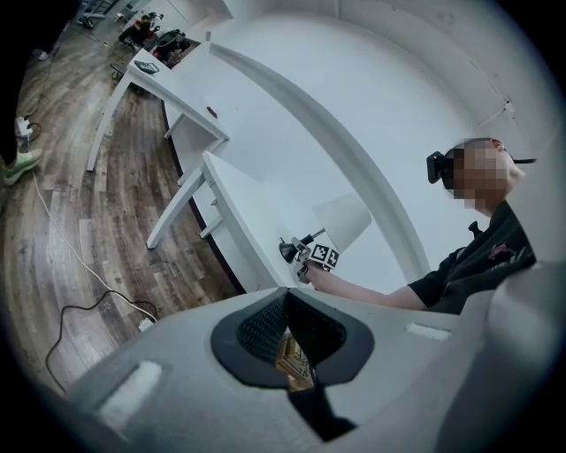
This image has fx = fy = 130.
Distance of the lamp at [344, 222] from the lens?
45.1 centimeters.
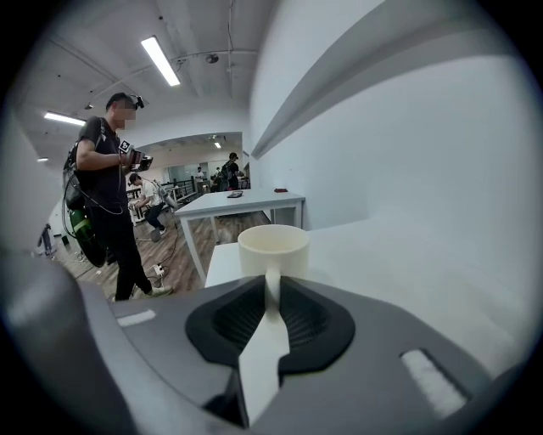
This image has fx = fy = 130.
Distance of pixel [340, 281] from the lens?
20.1 centimeters.
